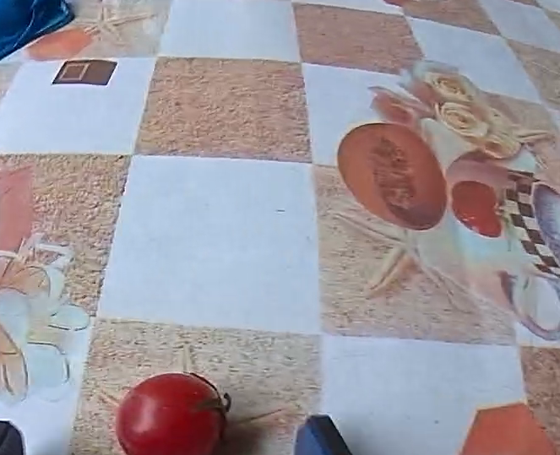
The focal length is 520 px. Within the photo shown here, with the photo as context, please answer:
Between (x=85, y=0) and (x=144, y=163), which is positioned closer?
(x=144, y=163)

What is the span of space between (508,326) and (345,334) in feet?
0.182

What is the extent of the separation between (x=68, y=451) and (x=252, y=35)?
7.88 inches

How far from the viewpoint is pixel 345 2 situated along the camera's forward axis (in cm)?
27.4

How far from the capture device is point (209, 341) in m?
0.137

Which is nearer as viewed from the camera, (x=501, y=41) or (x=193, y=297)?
(x=193, y=297)

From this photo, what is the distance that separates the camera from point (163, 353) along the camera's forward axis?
13.3 centimetres

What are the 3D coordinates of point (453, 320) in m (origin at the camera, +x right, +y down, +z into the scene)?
(0.054, 0.026, 0.151)

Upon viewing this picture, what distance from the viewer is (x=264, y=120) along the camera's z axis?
0.198m

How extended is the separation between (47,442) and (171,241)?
2.79 inches

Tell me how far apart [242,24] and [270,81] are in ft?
0.167

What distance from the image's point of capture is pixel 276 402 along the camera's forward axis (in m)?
0.129

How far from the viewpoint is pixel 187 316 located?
0.142 meters

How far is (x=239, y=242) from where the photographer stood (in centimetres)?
15.9

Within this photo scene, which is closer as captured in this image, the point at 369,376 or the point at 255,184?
the point at 369,376

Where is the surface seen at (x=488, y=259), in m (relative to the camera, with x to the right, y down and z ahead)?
(0.072, 0.009, 0.168)

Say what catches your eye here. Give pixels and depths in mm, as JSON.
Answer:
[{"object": "small red tomato", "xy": [171, 422], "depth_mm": 103}]

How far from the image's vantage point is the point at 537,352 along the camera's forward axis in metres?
0.147
